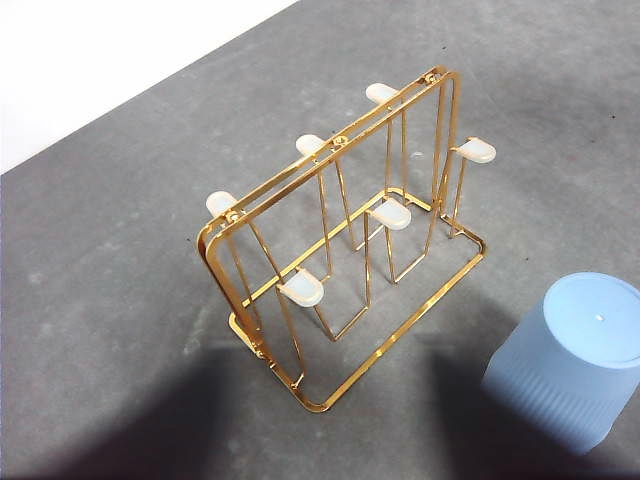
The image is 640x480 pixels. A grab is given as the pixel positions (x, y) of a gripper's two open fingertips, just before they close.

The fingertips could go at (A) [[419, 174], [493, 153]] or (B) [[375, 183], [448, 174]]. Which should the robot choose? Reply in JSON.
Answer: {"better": "A", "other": "finger_hits_object"}

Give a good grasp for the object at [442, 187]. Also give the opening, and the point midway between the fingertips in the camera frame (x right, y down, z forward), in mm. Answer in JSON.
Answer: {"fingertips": [[426, 172], [500, 163]], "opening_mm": 57, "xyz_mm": [106, -57, 357]}

